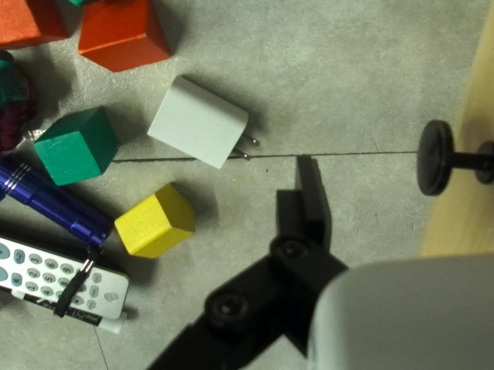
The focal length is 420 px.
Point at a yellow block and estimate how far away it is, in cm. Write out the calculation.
Pixel: (157, 224)
Edge pixels: (125, 245), (189, 202)
Apparent size = √((189 − 125)² + (245 − 202)²) = 77 px
Real size ≈ 5.3 cm
Depth = focal length × real size / apparent size = 420 × 5.3 / 77 = 28.9 cm
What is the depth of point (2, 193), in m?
0.299
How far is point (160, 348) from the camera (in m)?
0.393
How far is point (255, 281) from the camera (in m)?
0.103
